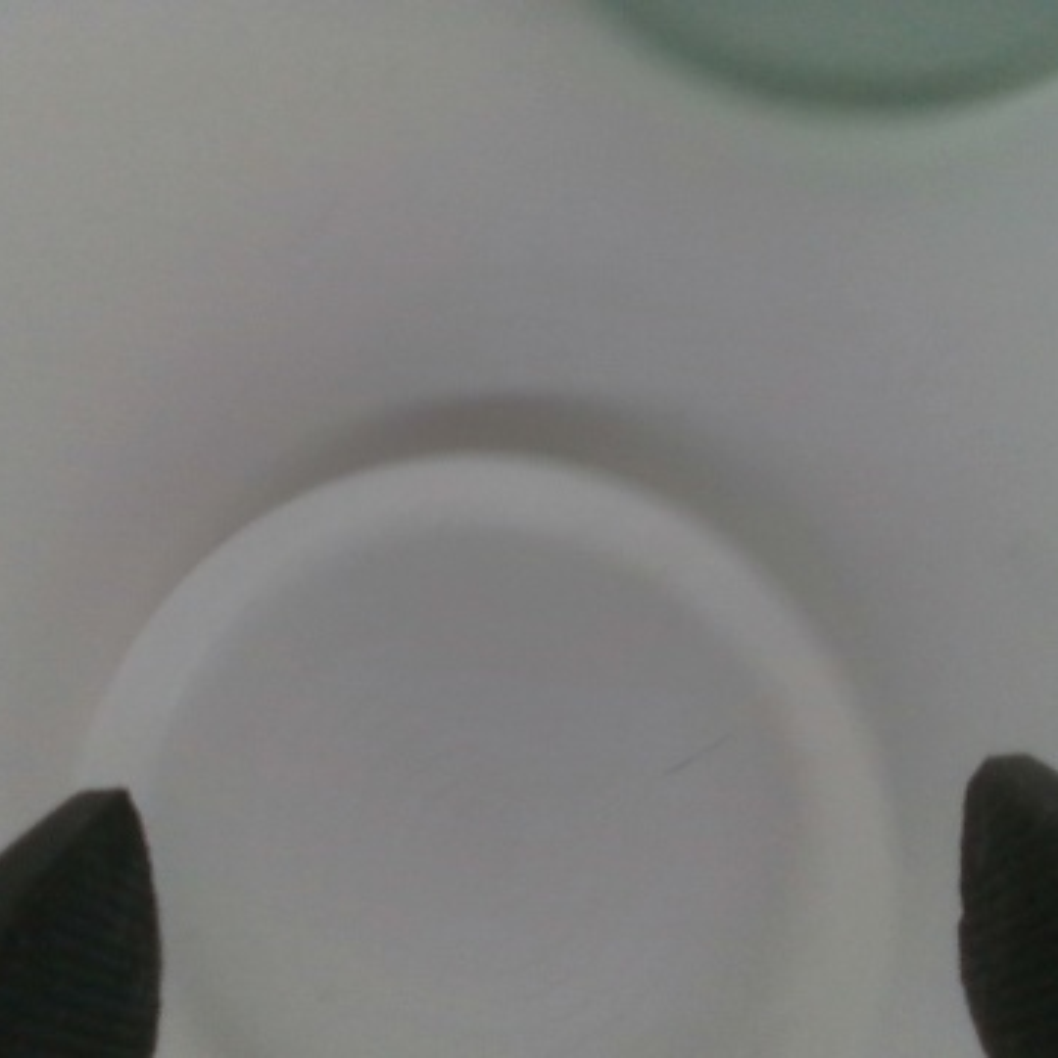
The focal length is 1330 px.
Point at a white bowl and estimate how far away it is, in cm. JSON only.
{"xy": [501, 768], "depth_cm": 31.8}
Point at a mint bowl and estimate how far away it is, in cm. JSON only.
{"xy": [862, 45], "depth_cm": 34.4}
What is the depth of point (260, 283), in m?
0.34
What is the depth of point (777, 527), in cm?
32.4
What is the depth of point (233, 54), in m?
0.35
